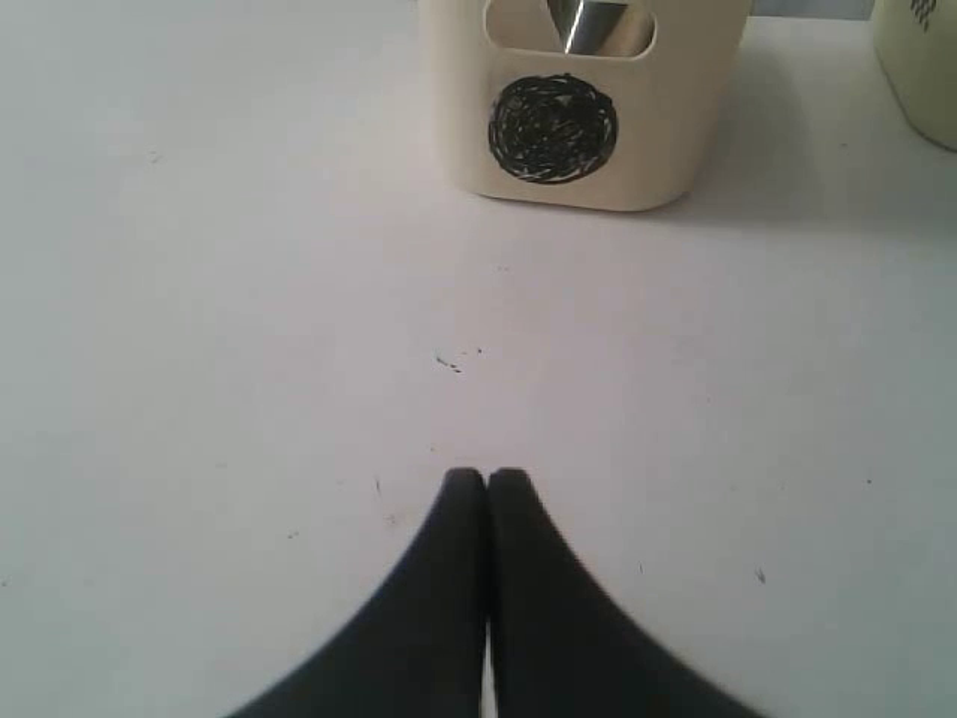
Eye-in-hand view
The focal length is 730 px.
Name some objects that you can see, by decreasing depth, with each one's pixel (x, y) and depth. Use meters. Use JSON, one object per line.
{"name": "beige plastic container", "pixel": [915, 42], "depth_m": 0.499}
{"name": "beige plastic container", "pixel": [521, 117], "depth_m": 0.379}

